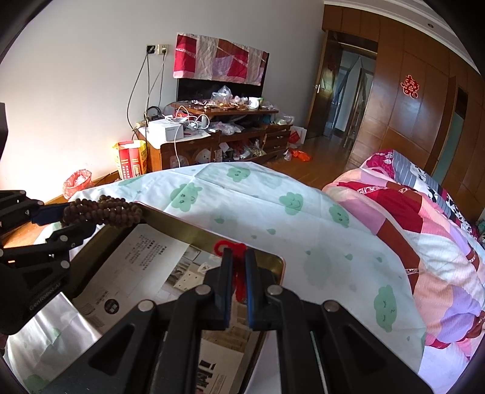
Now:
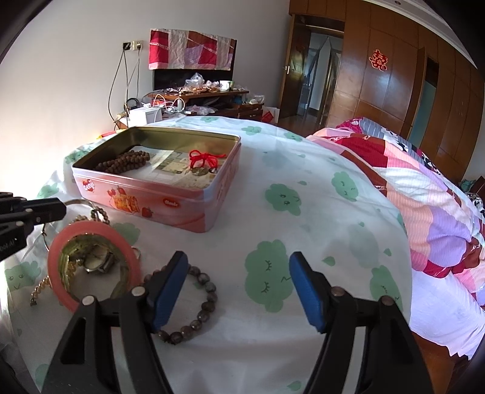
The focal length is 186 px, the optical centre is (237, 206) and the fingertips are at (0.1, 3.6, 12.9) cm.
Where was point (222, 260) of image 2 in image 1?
out of view
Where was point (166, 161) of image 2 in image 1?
[180, 267]
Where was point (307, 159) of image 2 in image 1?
[353, 264]
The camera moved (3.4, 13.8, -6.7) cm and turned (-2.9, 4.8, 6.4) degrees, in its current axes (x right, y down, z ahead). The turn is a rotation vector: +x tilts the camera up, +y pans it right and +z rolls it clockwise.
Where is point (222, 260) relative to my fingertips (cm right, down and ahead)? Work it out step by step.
Match in image 1: out of view, so can't triangulate
Depth ~ 14.9 cm
Right of the camera ~ -1.2 cm
Down from the camera ~ 4.5 cm
Offset = (right, down, depth) - fingertips = (-1.2, 4.5, 14.9) - (0.1, 3.6, 12.9) = (-1.3, 0.9, 2.0) cm
Between the fingers? no
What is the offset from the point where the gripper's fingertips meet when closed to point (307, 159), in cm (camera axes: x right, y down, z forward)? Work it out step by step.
Match in image 1: (353, 264)
Lens distortion: too large to triangulate
Depth ~ 30.8 cm
Right of the camera ~ 12.5 cm
Down from the camera ~ -8.3 cm
Offset = (right, down, depth) - fingertips = (12.5, -8.3, 30.8) - (0.1, 3.6, 12.9) = (12.4, -11.9, 17.9) cm
Between the fingers? no
